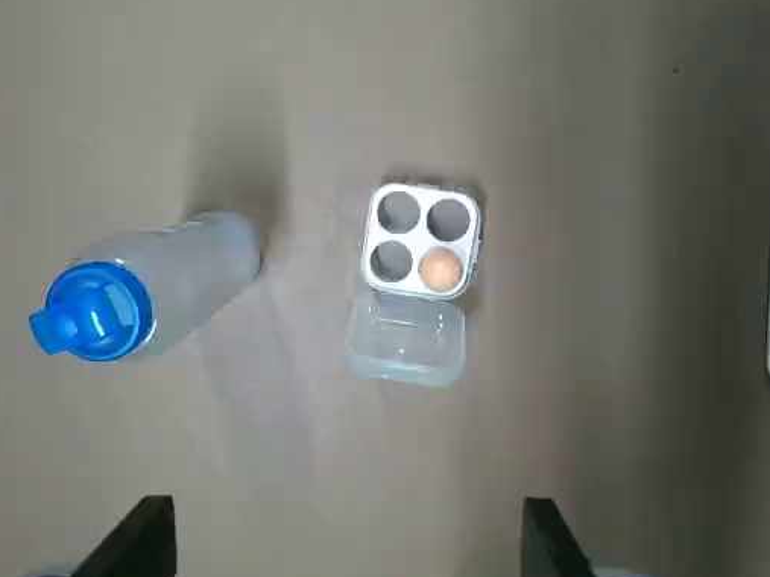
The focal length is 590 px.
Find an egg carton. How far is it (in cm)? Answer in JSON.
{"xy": [413, 219], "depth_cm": 56.6}
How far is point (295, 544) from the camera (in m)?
0.679
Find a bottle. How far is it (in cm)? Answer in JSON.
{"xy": [140, 290], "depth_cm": 37.1}
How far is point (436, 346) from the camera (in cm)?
52.4
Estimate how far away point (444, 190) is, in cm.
54.5
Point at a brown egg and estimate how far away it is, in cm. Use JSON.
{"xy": [439, 269], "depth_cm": 54.5}
